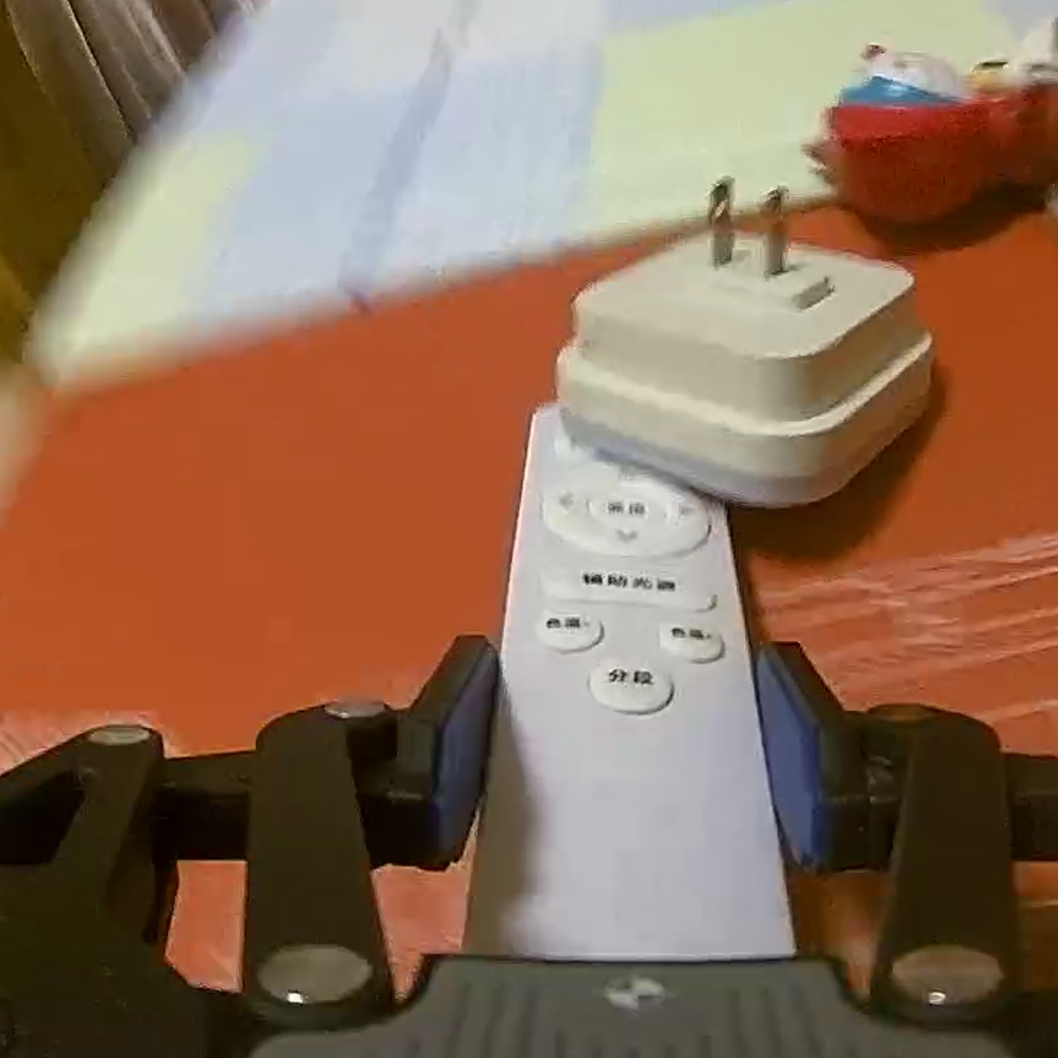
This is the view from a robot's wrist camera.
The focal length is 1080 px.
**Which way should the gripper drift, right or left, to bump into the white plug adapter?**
Right.

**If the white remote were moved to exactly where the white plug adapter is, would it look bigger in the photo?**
No.

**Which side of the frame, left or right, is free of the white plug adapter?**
Left.

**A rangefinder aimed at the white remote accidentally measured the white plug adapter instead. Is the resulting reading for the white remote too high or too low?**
Too high.

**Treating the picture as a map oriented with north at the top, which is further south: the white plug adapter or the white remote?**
The white remote.

